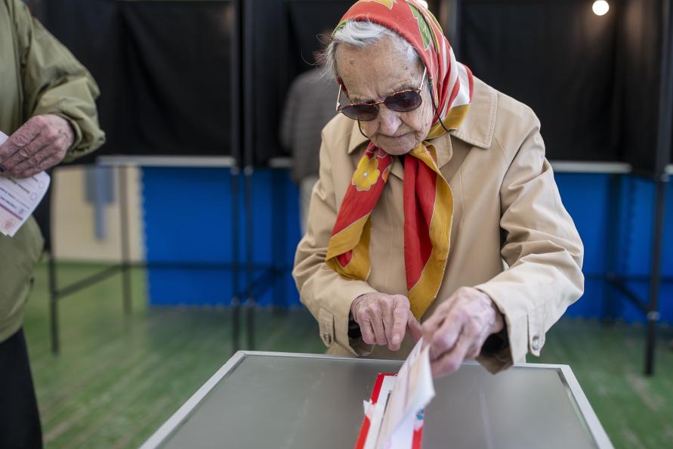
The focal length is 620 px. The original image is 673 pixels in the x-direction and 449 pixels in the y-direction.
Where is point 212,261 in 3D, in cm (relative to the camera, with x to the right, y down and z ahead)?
(-89, 26, 446)

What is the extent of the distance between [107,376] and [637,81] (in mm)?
3154

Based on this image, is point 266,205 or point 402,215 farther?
point 266,205

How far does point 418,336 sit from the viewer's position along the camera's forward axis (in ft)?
3.64

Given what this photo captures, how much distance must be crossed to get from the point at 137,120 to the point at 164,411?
84.7 inches

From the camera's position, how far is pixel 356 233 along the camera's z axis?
1.21m

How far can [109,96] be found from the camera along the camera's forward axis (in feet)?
12.8

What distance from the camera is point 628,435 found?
2.46 m

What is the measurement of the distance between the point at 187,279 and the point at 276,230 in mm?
749

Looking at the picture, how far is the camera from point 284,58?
4010 mm

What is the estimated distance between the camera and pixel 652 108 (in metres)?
3.02

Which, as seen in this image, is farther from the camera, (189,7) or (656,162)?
(189,7)

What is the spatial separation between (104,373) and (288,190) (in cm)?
178

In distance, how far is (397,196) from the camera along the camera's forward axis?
1.26 m

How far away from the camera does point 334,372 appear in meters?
1.08

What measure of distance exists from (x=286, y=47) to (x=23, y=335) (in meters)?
2.93

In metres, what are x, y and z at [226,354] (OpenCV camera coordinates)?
(-0.61, 0.73, 3.46)

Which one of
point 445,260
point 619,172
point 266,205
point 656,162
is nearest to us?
point 445,260

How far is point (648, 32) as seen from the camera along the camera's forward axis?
3.13 metres

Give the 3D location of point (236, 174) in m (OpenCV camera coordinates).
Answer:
(-0.52, -0.26, 3.26)

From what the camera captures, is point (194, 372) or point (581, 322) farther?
point (581, 322)

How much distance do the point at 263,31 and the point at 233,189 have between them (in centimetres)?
89

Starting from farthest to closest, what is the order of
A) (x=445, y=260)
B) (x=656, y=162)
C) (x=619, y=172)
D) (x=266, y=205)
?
1. (x=266, y=205)
2. (x=619, y=172)
3. (x=656, y=162)
4. (x=445, y=260)
